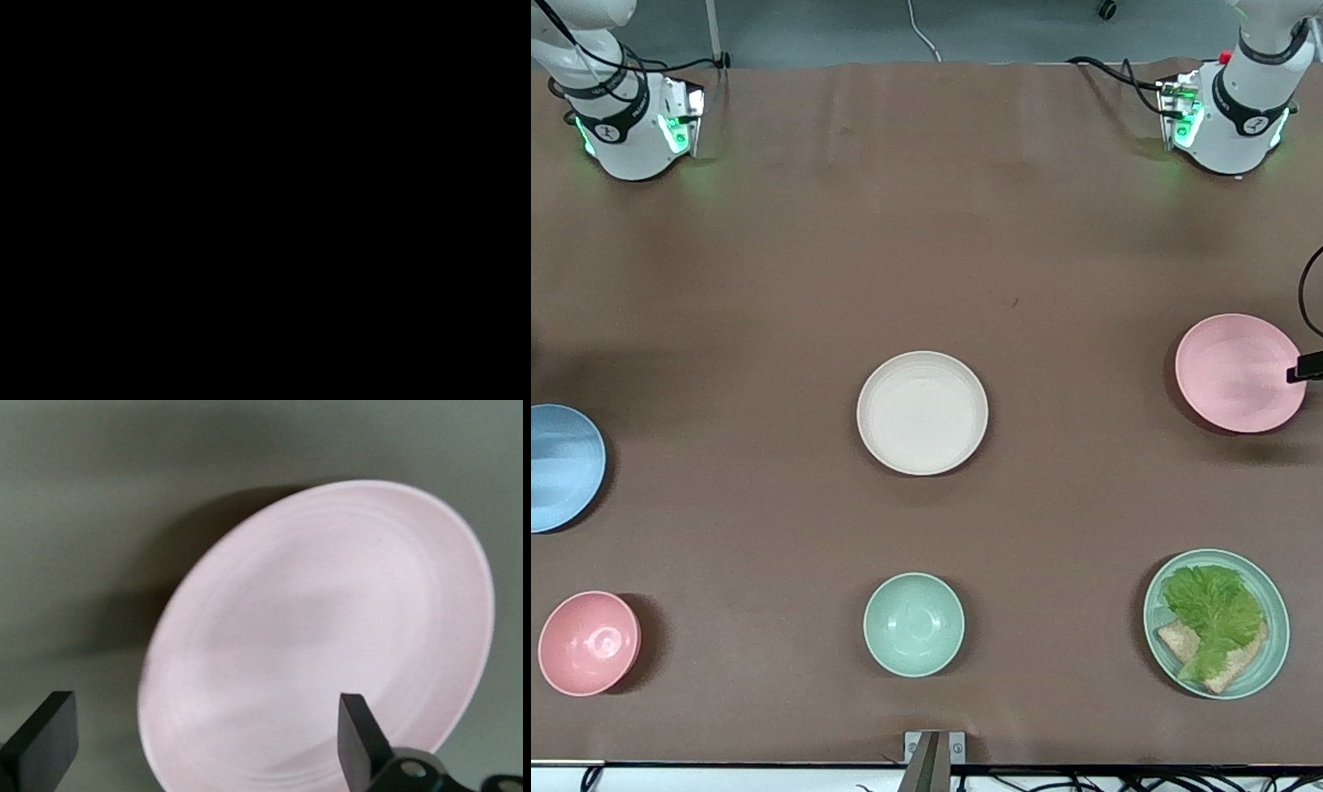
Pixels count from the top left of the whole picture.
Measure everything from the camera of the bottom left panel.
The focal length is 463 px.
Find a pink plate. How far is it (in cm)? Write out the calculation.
Pixel: (328, 638)
Endpoints: (146, 758), (480, 547)
Size in the image = √((480 - 146)² + (758 - 547)²) = 395 px
Physical size ≈ 19.7 cm
Depth = focal length · physical size / size in the image = 463 · 19.7 / 395 = 23.1 cm
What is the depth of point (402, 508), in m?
0.232
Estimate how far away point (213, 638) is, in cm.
22.6
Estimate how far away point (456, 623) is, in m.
0.264
